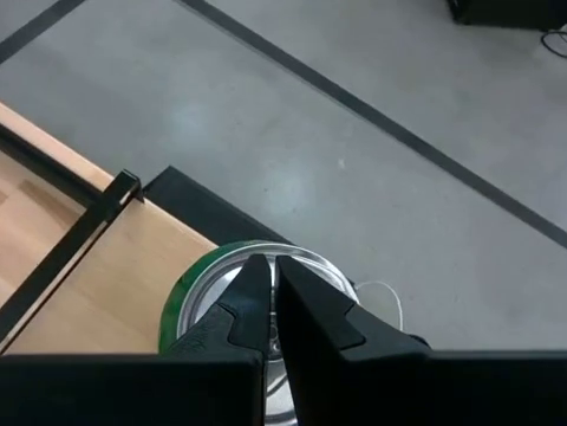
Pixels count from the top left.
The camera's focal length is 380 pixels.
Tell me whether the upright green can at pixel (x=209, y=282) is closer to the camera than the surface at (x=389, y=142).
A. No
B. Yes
B. Yes
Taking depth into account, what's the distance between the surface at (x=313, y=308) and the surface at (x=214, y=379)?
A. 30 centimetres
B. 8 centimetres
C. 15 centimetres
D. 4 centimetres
D. 4 centimetres
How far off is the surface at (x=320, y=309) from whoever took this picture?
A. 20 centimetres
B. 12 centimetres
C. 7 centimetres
C. 7 centimetres
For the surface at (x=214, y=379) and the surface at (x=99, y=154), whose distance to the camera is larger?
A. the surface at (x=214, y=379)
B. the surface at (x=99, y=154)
B. the surface at (x=99, y=154)
